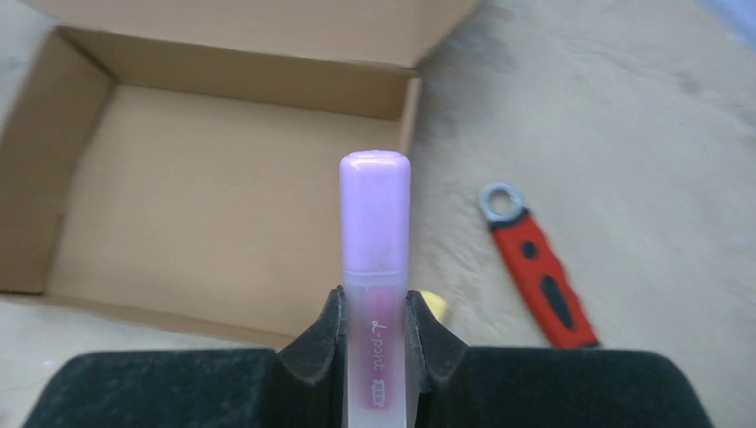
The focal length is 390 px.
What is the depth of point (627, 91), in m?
0.324
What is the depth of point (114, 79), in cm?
31.7
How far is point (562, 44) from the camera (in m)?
0.336
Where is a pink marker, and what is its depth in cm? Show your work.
Location: (373, 171)
Edges: (344, 289), (406, 289)
Apparent size = 406 − 344 = 62 px
True size ≈ 2.0 cm
Distance from the camera = focal length × true size / apparent size = 390 × 2.0 / 62 = 12.6 cm
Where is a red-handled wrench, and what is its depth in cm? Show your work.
Location: (531, 262)
Edges: (513, 280), (556, 258)
Apparent size = √((556 − 513)² + (280 − 258)²) = 48 px
True size ≈ 3.4 cm
Distance from the camera = focal length × true size / apparent size = 390 × 3.4 / 48 = 27.6 cm
